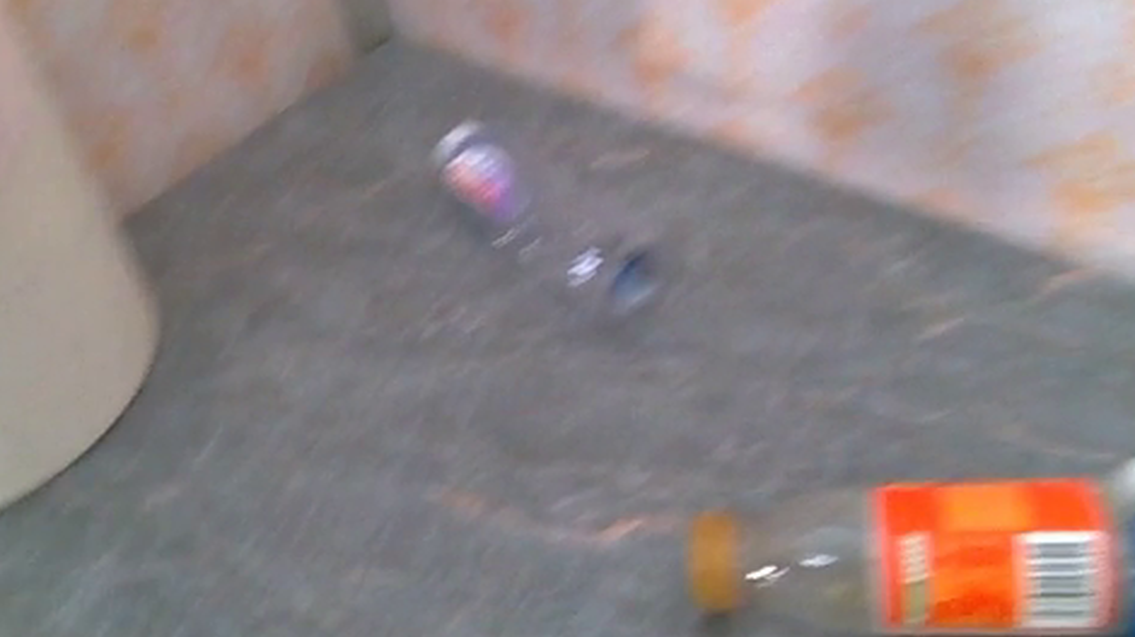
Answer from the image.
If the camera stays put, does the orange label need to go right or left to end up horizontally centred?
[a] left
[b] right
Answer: [a] left
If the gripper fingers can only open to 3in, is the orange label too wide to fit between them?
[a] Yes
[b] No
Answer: [b] No
